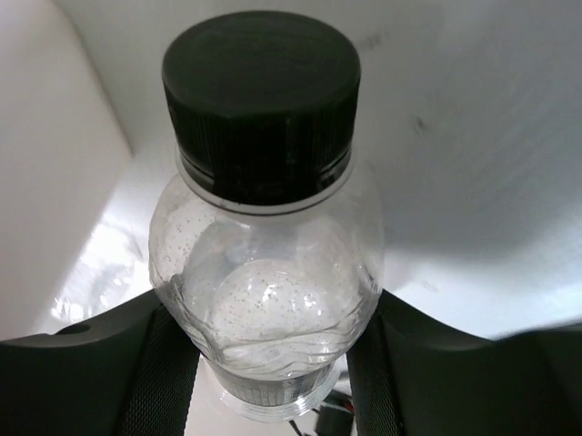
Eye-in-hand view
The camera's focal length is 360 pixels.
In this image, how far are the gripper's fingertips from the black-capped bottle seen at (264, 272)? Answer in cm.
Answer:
7.2
